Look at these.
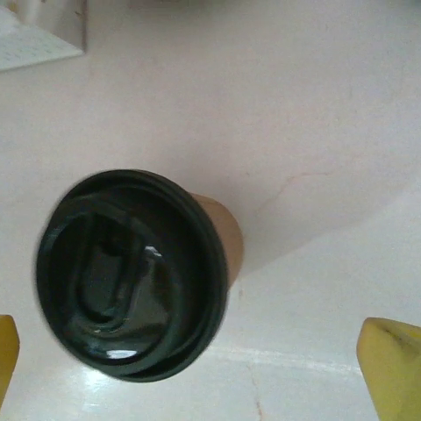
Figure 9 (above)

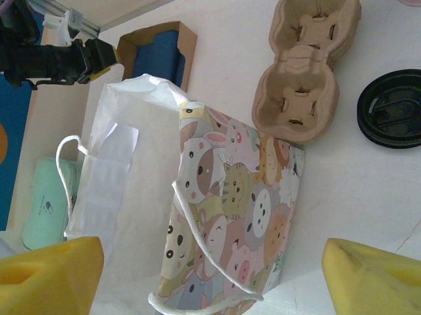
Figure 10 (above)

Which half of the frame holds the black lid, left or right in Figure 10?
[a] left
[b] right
b
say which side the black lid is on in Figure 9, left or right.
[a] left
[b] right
a
